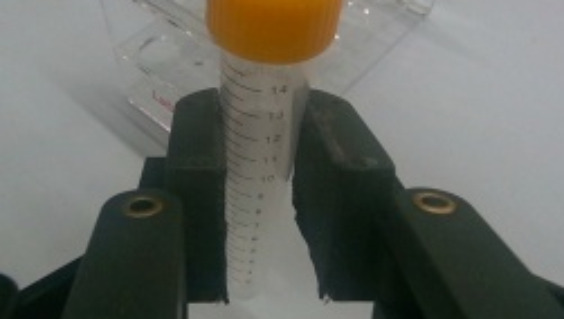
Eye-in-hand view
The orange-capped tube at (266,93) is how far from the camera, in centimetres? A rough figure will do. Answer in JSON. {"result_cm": 7}
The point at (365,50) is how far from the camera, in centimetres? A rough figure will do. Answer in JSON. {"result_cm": 25}
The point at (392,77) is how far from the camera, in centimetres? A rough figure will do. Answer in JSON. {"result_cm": 25}
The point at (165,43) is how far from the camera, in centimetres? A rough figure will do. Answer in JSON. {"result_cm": 18}
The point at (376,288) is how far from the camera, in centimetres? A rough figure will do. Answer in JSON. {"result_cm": 8}
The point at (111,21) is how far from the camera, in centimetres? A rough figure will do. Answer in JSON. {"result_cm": 19}
